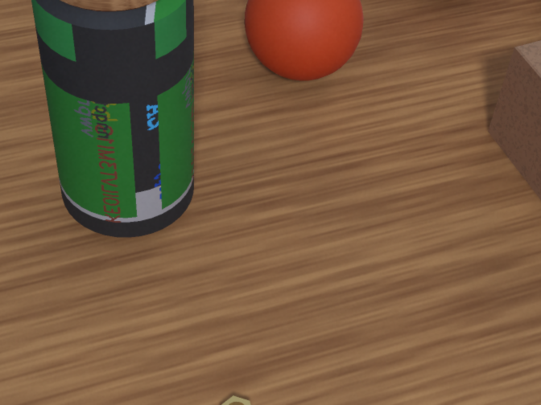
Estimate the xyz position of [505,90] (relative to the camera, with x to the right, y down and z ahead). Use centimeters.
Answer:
(12.2, -5.8, 52.1)

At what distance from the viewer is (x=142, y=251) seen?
484mm

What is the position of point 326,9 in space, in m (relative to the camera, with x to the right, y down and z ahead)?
(0.029, -0.100, 0.520)

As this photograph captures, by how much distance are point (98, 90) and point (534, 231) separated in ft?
0.761

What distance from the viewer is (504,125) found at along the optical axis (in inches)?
20.91

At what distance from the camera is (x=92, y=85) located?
40.6 centimetres

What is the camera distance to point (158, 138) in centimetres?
43.7

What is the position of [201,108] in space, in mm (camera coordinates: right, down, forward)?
(-37, -51, 549)

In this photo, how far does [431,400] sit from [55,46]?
0.218 metres

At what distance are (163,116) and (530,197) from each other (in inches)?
8.03

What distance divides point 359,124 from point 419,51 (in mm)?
74

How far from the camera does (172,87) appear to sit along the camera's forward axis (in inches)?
16.62

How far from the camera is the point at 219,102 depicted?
55.2 cm

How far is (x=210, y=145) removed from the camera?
0.531m

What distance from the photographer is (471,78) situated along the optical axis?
0.577m

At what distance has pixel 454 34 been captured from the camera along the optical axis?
1.971 feet
